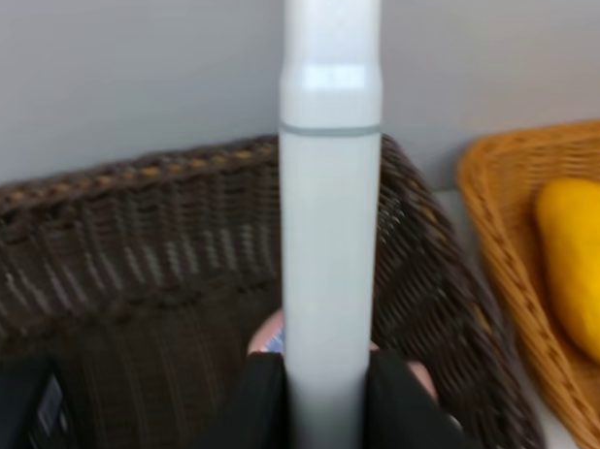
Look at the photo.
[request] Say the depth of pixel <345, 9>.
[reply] Roughly 80mm from the viewpoint.
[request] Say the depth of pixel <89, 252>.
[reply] Roughly 311mm from the viewpoint.
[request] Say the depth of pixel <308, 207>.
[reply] Roughly 88mm from the viewpoint.
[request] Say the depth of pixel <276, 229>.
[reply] Roughly 337mm from the viewpoint.
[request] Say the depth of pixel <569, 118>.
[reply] Roughly 371mm from the viewpoint.
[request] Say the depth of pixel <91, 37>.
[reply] Roughly 274mm from the viewpoint.
